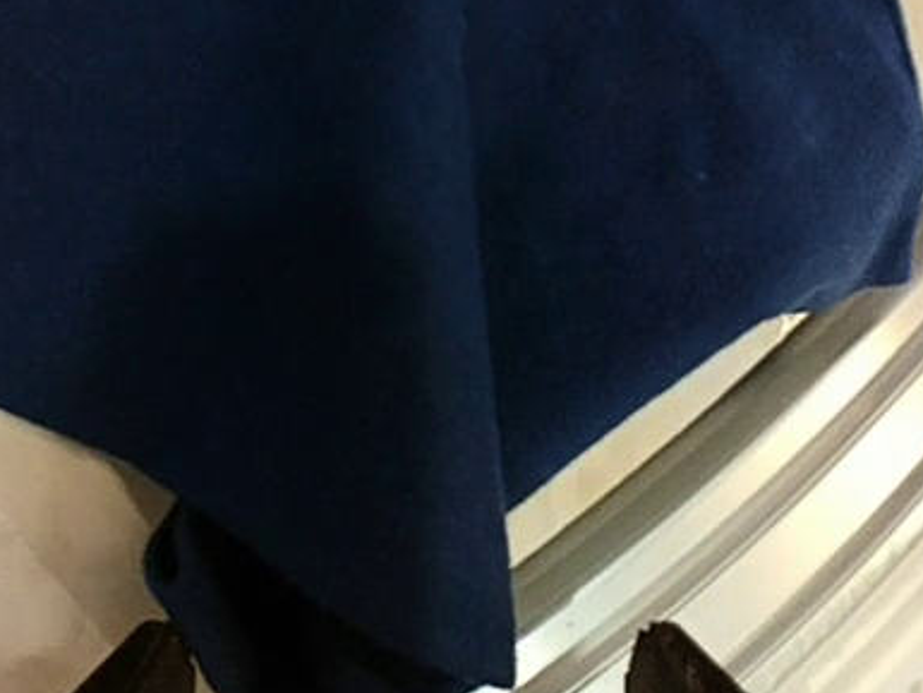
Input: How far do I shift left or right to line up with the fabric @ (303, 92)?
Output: Left 1.3 centimeters.
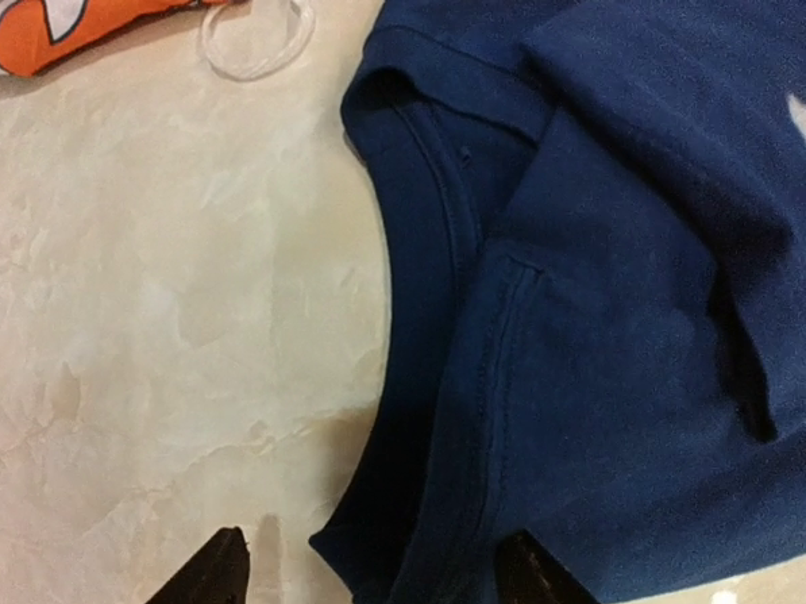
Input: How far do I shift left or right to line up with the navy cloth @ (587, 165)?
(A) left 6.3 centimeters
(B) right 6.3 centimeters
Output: B
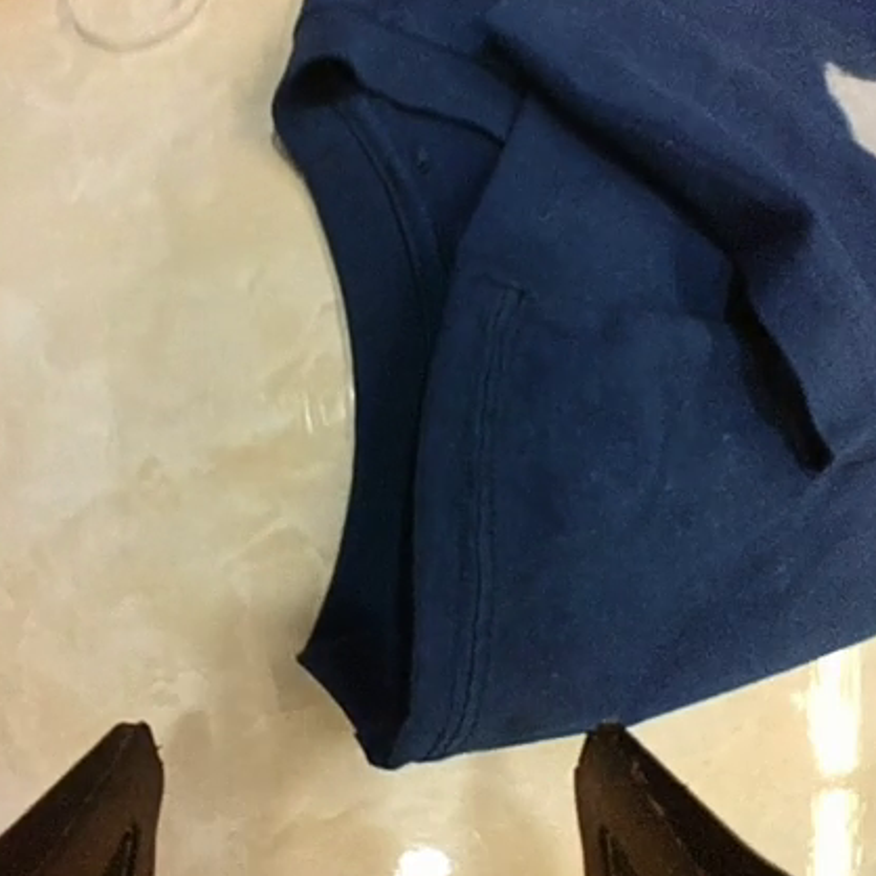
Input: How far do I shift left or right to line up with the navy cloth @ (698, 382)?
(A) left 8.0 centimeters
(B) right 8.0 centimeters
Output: B
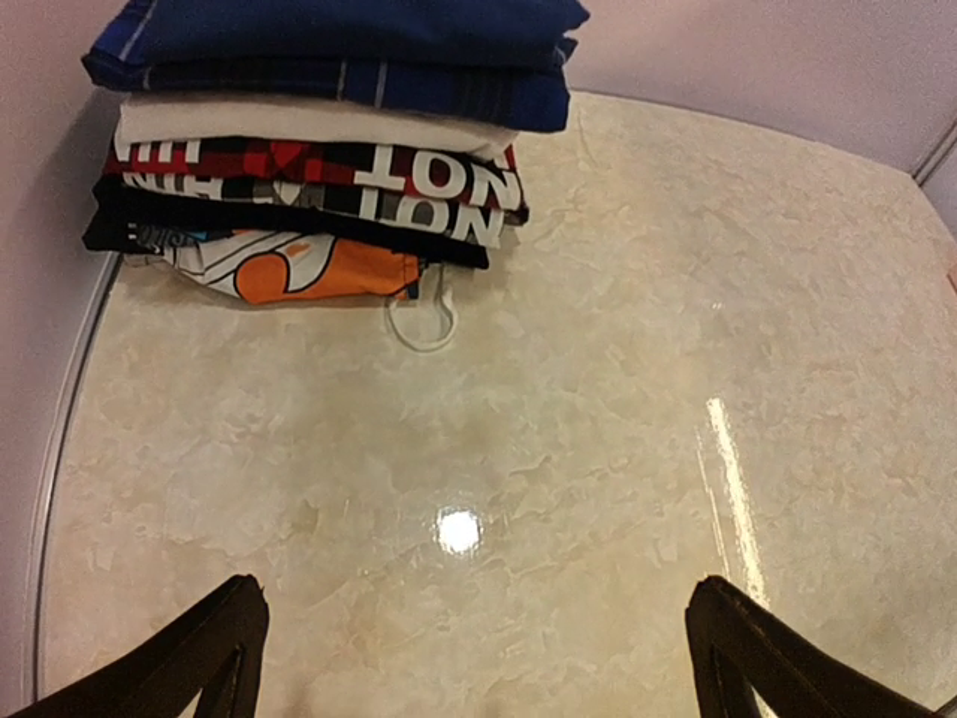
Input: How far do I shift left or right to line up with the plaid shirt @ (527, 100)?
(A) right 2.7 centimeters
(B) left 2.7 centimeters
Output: A
